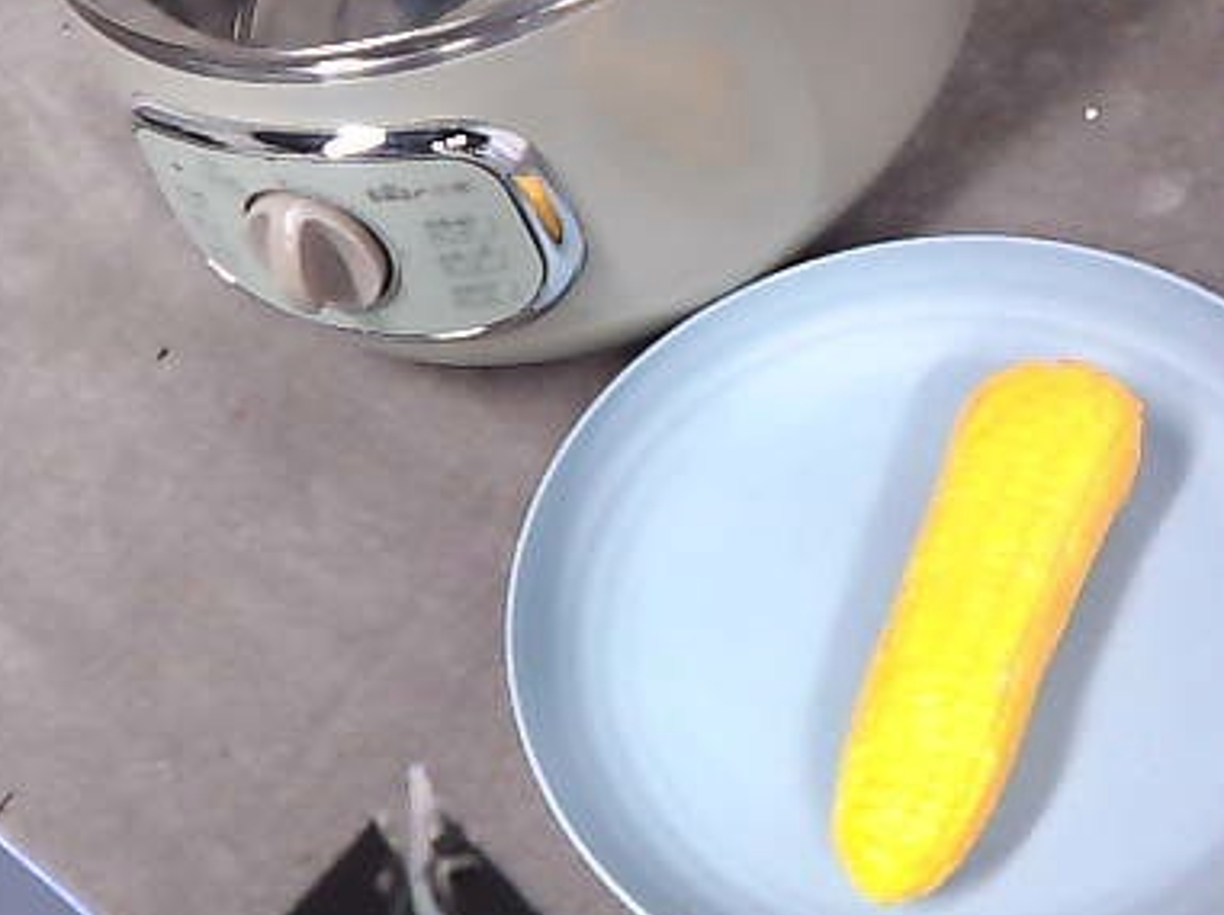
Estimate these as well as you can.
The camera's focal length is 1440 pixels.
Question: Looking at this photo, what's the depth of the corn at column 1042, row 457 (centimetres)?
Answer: Approximately 32.4 centimetres.

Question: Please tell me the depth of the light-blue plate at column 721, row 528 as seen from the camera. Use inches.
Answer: Approximately 15.1 inches.

